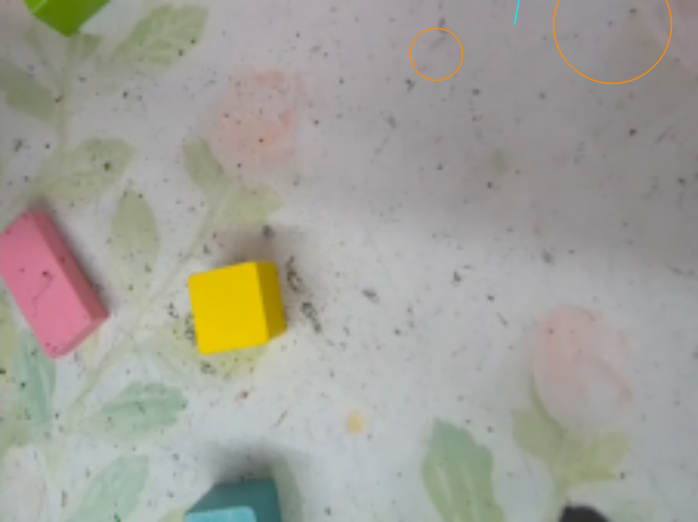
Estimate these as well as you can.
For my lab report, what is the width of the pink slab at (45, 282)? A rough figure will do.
0.03 metres or so.
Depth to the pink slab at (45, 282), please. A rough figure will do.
I'd estimate 0.28 metres.
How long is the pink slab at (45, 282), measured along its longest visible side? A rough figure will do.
I'd say 0.06 metres.
